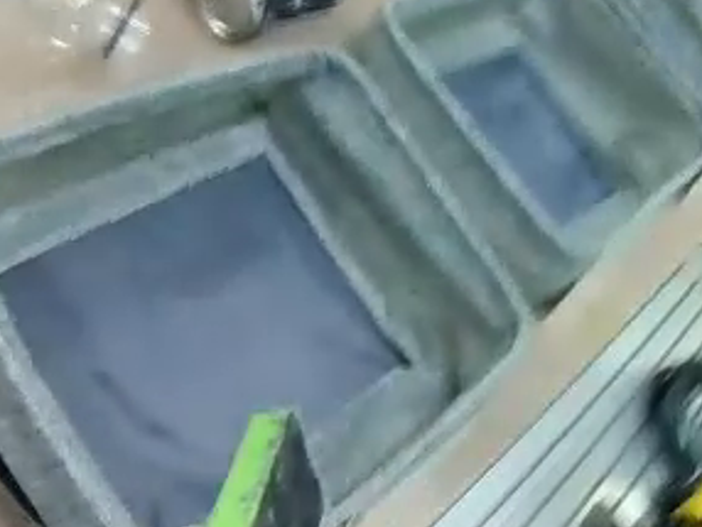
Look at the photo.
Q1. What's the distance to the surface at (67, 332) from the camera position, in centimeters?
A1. 43.6 cm

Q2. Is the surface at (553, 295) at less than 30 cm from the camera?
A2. No

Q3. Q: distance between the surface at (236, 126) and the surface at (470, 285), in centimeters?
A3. 17.7 cm

